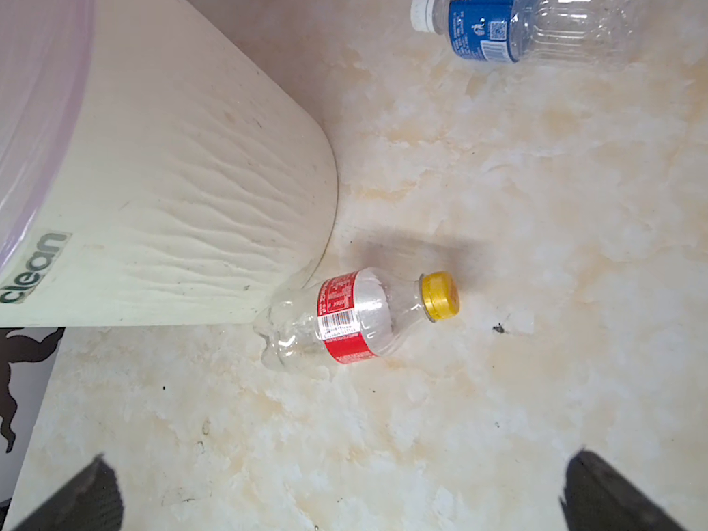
the small bottle at <343, 322> measured length: 153mm
